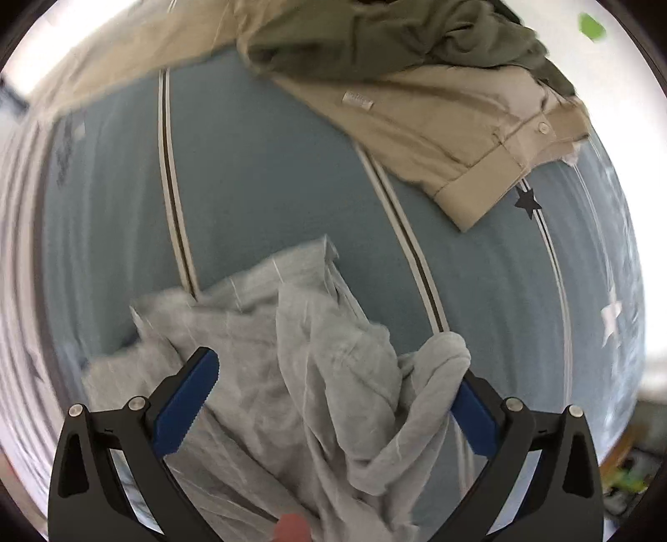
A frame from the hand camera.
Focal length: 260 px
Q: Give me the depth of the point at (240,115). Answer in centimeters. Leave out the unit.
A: 18.6
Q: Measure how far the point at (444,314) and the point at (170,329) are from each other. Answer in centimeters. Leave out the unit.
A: 20.1
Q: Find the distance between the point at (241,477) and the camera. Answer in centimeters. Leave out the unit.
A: 14.0
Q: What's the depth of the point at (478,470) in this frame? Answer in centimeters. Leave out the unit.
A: 16.1
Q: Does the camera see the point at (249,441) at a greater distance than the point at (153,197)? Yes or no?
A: No
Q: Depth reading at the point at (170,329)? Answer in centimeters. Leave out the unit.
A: 16.2
